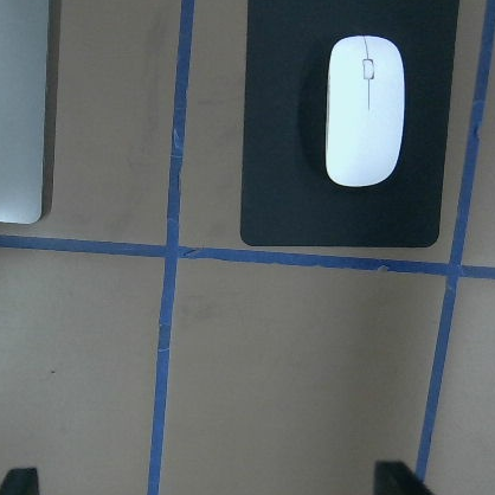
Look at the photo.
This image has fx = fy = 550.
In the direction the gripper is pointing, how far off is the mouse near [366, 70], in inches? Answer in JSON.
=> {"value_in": 10.6}
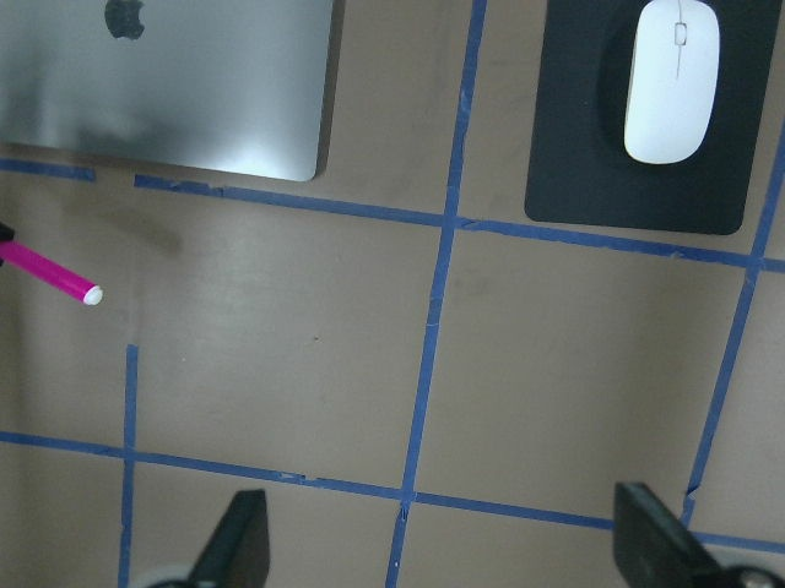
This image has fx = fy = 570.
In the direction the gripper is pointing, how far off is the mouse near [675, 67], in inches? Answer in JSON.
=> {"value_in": 9.7}
